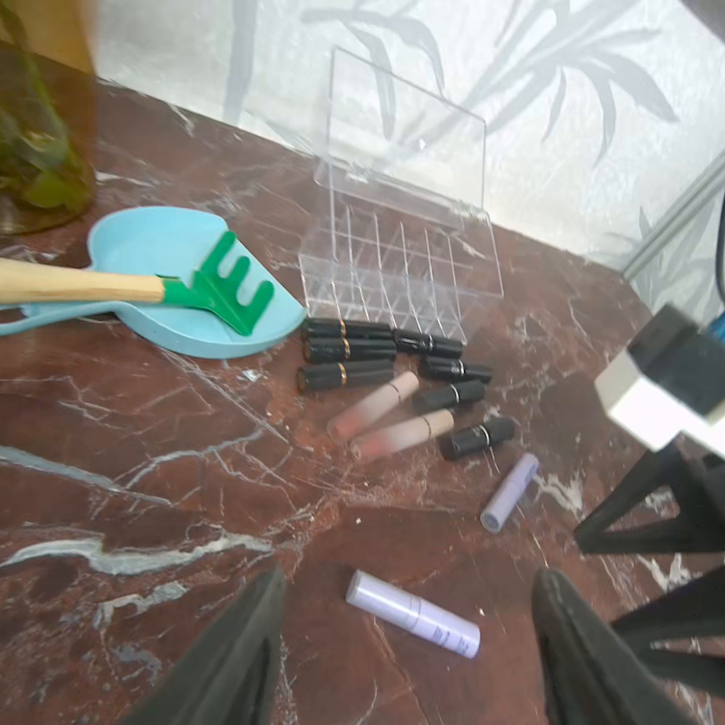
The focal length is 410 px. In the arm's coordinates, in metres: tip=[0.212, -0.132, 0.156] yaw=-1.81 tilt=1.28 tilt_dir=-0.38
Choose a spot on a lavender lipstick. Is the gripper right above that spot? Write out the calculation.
Lavender lipstick: pixel (414, 614)
Spot straight below the gripper: (261, 691)
Error right in the image ≈ 0.075 m
Error up in the image ≈ 0.036 m
Image right, in the arm's axes = (cos(yaw), sin(yaw)) = (cos(-1.81), sin(-1.81)) = (-0.237, -0.972)
Image up, in the arm's axes = (-sin(yaw), cos(yaw)) = (0.972, -0.237)
Move = error right * image right + error up * image up = 0.075 * (-0.237, -0.972) + 0.036 * (0.972, -0.237) = (0.017, -0.081) m
Goal = tip + move = (0.212, -0.132) + (0.017, -0.081) = (0.229, -0.213) m
Distance to move = sqrt(0.017^2 + (-0.081)^2) = 0.083 m
Lined up (within 0.02 m)? 0.083 >= 0.02, so no
